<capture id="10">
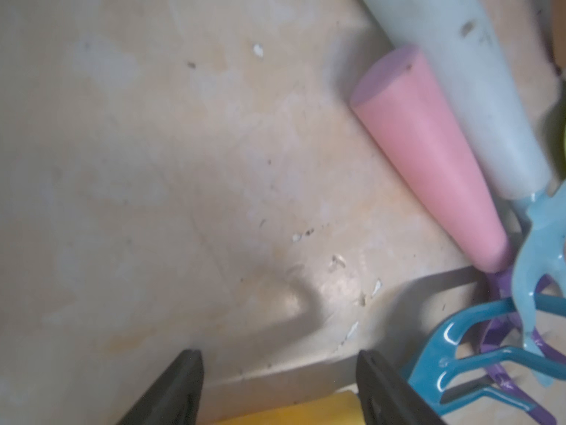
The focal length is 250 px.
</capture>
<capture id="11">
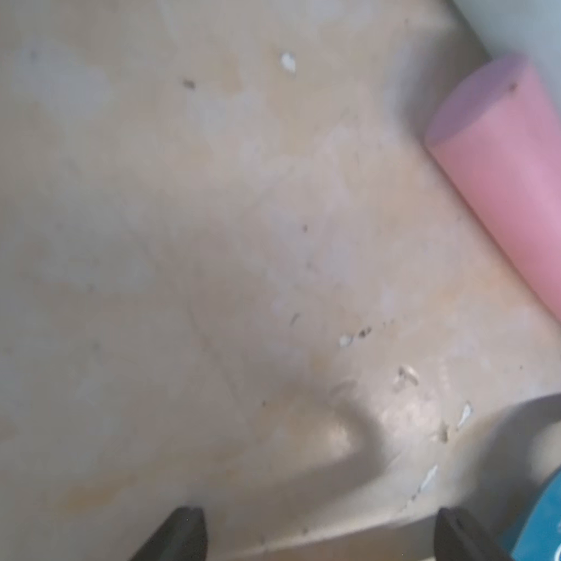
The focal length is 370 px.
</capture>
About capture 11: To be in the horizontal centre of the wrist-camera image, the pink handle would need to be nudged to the left.
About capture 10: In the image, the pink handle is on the right.
